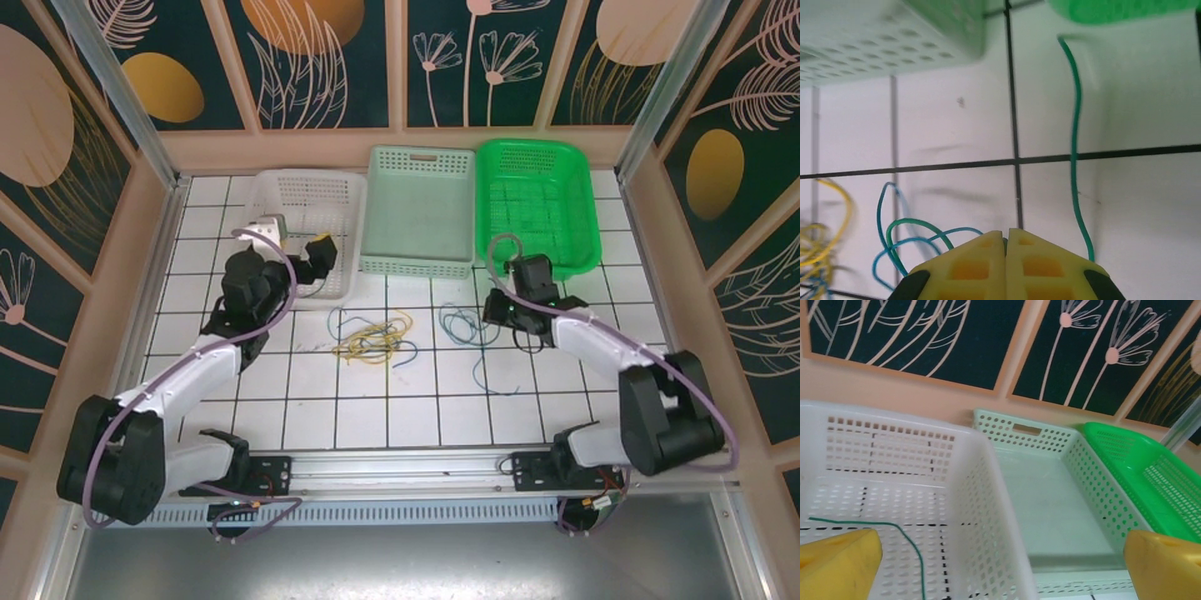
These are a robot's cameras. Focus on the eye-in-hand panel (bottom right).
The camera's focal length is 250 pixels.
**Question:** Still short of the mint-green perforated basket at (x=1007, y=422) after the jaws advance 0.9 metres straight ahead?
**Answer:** no

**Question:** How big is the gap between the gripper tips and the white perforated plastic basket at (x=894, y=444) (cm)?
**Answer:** 29.9

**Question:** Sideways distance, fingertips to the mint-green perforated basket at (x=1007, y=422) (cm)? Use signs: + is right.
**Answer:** +1.2

